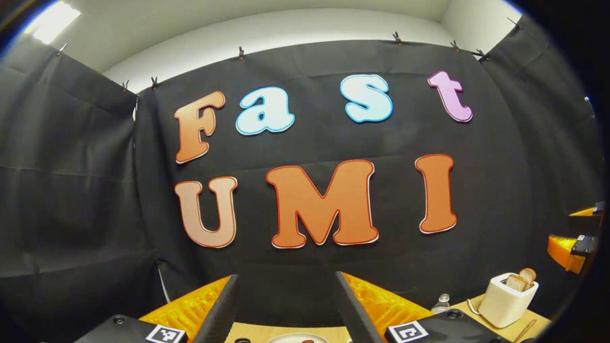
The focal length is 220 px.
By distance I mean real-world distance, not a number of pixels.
From the spot at pixel (182, 70) to the spot at pixel (225, 269) it is one thousand three hundred four millimetres.
From the spot at pixel (419, 313) to the spot at pixel (297, 284) it is six hundred seventy-seven millimetres.
From the spot at pixel (148, 95) to the spot at pixel (365, 137) it is one thousand one hundred ninety-five millimetres.
Ranking the spot at pixel (365, 137) and the spot at pixel (182, 70) by depth, the farther comes out as the spot at pixel (182, 70).
Out of the spot at pixel (213, 179) and the spot at pixel (297, 284), closest to the camera is the spot at pixel (297, 284).
